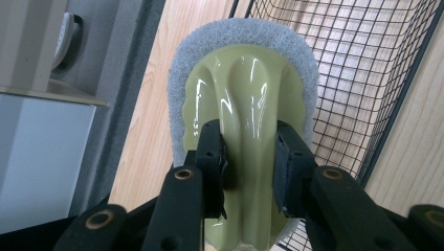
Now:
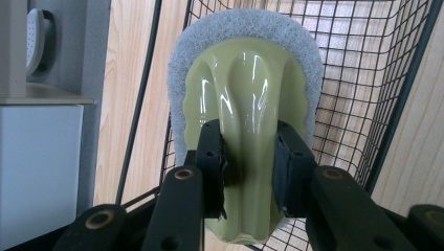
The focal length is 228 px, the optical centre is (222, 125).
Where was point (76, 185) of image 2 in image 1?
[75, 183]
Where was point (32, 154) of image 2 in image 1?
[41, 146]
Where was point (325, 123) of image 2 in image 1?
[328, 148]
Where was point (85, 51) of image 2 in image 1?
[106, 56]
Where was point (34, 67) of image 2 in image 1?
[55, 64]
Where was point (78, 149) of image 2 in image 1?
[83, 147]
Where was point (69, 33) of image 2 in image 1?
[94, 38]
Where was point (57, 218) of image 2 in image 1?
[50, 212]
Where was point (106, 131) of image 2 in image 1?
[134, 132]
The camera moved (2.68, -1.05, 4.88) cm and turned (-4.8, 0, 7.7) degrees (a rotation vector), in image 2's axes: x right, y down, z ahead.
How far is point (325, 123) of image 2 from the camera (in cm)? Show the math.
Same point in image 1: (328, 148)
Lens distortion: small
Without the rotation = (328, 148) rotated by (4.8, 0, -7.7) degrees = (329, 115)
Disparity in y = 115 - 123 = -8 px, too small to triangulate
Depth by eye: about 20.6 cm
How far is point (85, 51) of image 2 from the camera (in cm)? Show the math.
Same point in image 1: (106, 56)
Lens distortion: small
Without the rotation = (106, 56) rotated by (4.8, 0, -7.7) degrees = (93, 51)
Disparity in x = 93 - 85 = 8 px, too small to triangulate
Depth by eye: about 138.6 cm
